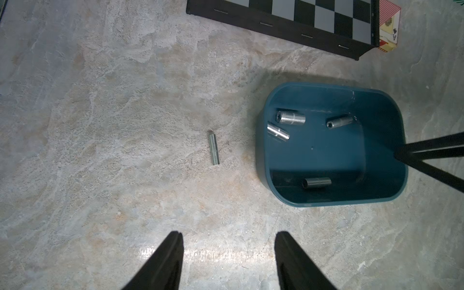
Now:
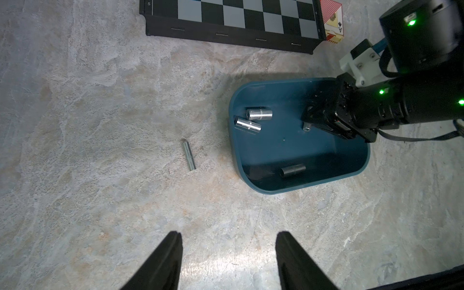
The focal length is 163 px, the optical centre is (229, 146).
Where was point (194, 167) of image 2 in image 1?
[218, 162]
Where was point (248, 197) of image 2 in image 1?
[268, 202]
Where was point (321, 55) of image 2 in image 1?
[367, 63]
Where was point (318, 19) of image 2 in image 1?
[373, 22]
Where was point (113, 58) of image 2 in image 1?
[149, 33]
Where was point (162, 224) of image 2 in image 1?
[178, 214]
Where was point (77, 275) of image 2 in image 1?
[91, 249]
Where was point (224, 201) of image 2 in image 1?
[242, 202]
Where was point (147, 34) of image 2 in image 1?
[187, 12]
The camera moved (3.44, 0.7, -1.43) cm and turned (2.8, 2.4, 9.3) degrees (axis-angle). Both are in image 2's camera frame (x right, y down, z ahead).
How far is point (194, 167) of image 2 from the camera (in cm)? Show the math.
In image 1: (218, 162)
Lens distortion: small
Corrected for the turn = (218, 162) rotated by (-2.8, -2.4, -9.3) degrees = (214, 172)
Disparity in x = 214 - 194 = 20 px
Pixels from centre = 214 - 229 = -15 px
Depth = (focal length × move right - pixels from centre × move ahead) / disparity = (163 × 3.44 - (-15) × (-1.43)) / 20 = (560.72 - 21.45) / 20 = 539.27 / 20 = 27.0 cm
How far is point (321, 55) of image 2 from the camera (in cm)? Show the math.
In image 1: (367, 63)
Lens distortion: small, but non-square pixels can throw off triangulation
Estimated depth ≈ 38.2 cm
